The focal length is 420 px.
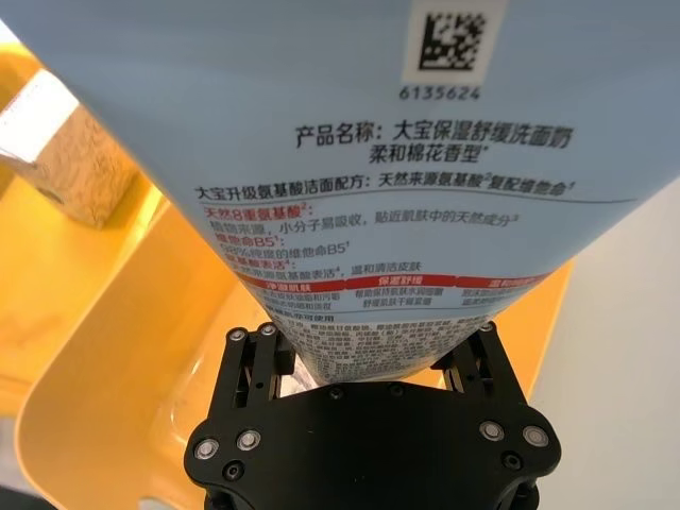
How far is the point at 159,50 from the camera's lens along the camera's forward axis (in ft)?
0.16

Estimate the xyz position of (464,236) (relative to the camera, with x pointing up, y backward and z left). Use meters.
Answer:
(0.003, -0.074, -0.022)

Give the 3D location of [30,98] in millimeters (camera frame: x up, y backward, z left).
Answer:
(97, -258, 194)

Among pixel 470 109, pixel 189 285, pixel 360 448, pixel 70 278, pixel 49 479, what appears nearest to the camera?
pixel 470 109

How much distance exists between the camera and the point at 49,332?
1.008ft

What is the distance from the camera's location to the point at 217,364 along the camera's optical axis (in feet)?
1.00

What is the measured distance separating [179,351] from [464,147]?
10.67 inches

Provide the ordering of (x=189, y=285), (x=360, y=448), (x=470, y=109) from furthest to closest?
(x=189, y=285) → (x=360, y=448) → (x=470, y=109)

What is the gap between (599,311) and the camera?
34.2 centimetres

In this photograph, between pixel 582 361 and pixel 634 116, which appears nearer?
pixel 634 116

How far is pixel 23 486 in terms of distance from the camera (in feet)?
0.90

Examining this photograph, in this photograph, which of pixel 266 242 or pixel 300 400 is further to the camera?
pixel 300 400

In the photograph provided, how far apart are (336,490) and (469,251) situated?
6.3 centimetres

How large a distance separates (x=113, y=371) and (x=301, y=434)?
0.538ft

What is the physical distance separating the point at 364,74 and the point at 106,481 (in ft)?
0.79

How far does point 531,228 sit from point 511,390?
78 millimetres

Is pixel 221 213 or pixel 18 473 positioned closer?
pixel 221 213

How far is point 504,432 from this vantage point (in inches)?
4.21

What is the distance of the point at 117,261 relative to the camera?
32.7 cm

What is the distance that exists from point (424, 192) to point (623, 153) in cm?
2.8

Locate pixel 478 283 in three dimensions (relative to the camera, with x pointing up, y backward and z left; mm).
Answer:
(-6, -85, -28)

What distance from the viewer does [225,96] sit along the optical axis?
0.05 metres

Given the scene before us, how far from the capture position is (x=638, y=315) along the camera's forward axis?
343 millimetres
